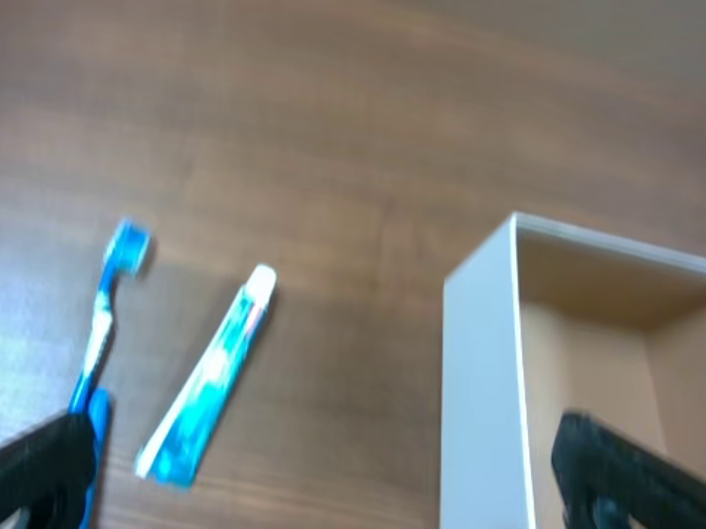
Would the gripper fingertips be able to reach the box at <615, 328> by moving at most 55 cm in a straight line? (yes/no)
yes
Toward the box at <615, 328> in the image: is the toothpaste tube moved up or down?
up
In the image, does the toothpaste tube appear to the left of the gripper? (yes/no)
yes
